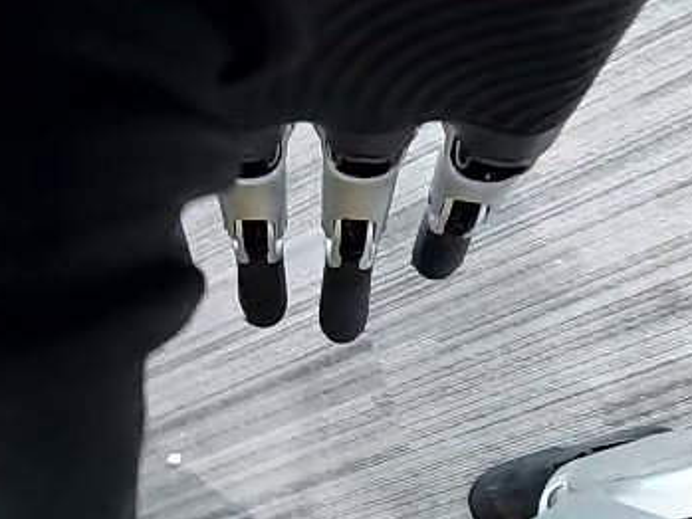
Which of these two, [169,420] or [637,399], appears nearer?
[637,399]

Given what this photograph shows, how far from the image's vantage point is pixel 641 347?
0.518 metres

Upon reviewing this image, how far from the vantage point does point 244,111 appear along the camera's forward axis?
2.51 inches

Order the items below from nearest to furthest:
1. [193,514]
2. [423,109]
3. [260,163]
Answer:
[423,109] < [260,163] < [193,514]

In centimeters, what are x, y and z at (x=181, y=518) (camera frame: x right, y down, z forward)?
(-17.6, 27.5, 59.3)

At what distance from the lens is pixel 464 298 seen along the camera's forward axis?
1.874 ft

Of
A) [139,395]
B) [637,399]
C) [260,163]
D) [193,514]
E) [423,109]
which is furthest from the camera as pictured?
[193,514]

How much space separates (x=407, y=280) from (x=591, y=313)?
6.58 inches

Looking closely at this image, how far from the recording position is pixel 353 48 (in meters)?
0.070

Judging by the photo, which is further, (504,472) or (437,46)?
(504,472)

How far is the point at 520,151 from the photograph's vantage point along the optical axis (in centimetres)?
12.5

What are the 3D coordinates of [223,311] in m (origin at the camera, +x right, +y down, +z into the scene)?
(-0.135, 0.057, 0.641)

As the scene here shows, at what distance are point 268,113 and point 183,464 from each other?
2.001 ft

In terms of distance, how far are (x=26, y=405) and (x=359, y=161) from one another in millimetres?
102

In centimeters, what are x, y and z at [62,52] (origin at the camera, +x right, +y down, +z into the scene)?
(-1.9, -1.4, 4.2)

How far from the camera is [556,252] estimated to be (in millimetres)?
559

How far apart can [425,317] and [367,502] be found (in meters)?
0.186

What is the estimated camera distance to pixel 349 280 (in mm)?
190

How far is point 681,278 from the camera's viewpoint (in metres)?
0.525

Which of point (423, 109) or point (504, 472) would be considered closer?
point (423, 109)

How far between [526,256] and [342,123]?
1.673 feet

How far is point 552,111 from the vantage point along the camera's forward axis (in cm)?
9.9

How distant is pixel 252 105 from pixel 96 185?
2.3cm
